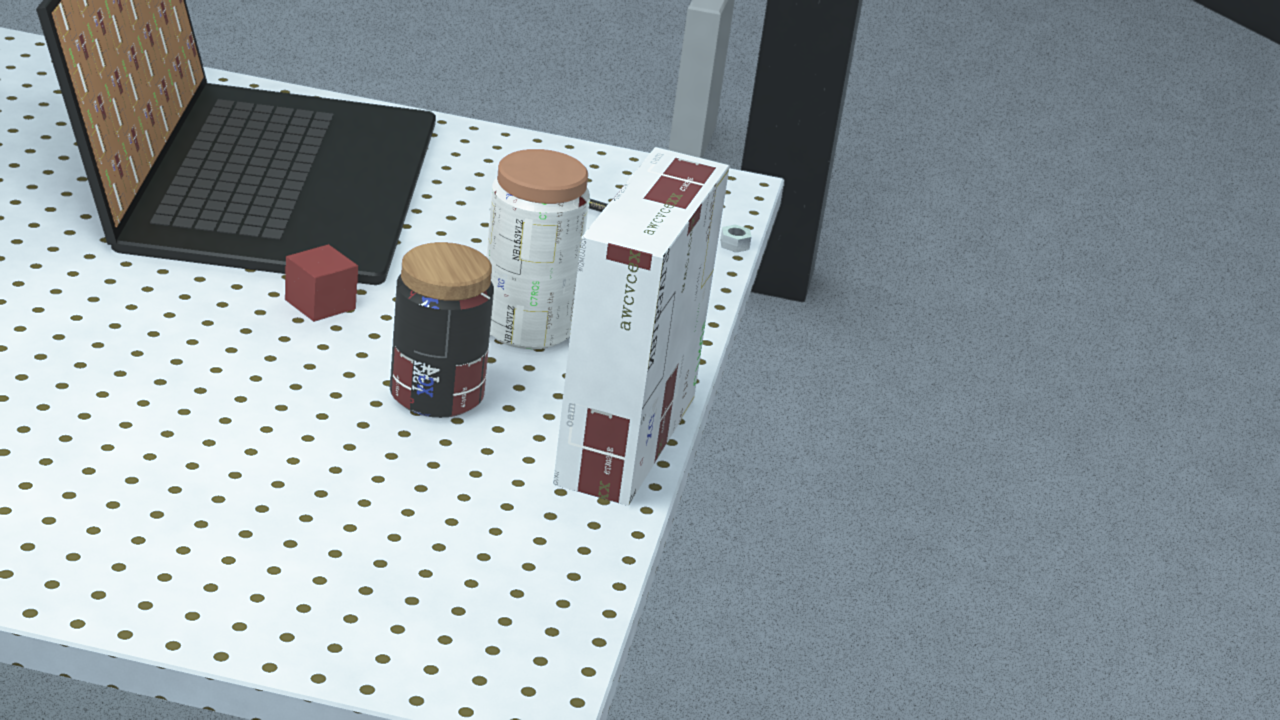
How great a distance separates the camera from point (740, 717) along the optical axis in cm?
234.0

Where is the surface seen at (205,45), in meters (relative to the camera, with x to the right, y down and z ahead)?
(-0.776, -0.562, 3.755)

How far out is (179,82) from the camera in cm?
195.6

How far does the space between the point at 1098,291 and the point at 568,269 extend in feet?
6.043

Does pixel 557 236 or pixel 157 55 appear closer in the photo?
pixel 557 236

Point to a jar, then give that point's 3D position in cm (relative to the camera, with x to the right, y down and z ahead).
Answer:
(536, 246), at (-8.1, -8.9, 164.7)

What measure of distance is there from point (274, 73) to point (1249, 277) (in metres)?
1.698

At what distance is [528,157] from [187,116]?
0.458m

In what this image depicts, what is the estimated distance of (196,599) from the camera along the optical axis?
137.6 centimetres

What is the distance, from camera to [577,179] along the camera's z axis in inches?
64.69

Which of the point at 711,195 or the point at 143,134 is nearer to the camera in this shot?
the point at 711,195

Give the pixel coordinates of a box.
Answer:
[638, 323]

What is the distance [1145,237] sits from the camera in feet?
11.574

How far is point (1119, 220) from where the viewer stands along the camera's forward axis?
3.573m

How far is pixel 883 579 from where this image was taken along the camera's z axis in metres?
2.598

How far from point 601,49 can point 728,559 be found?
1.603 metres

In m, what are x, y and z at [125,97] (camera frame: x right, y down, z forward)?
(-0.442, -0.226, 1.807)

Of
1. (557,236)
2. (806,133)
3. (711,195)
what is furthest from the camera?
(806,133)

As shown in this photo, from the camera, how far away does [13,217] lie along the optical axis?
5.871 ft
